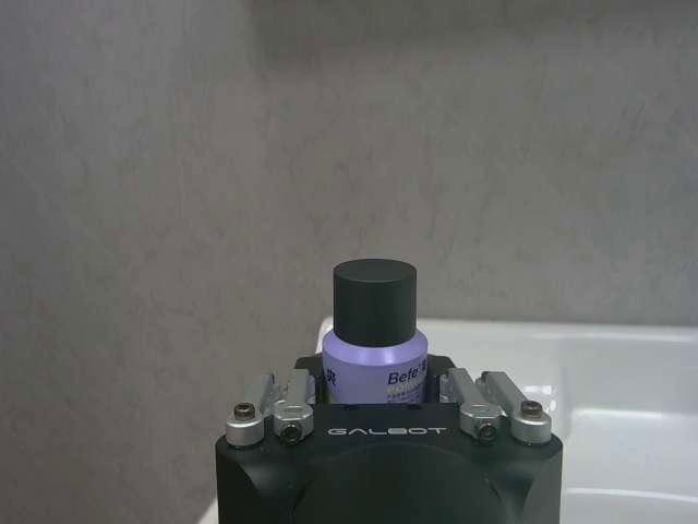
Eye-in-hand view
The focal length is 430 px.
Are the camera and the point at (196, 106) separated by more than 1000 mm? Nope
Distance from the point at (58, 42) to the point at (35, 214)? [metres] I get 0.182 m.
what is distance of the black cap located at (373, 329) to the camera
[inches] The camera is 6.7 in from the black cap located at (373, 329).
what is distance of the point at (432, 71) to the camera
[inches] 13.6 in or so.
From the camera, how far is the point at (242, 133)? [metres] 0.394 m, roughly.
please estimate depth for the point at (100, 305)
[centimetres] About 47.7 cm.
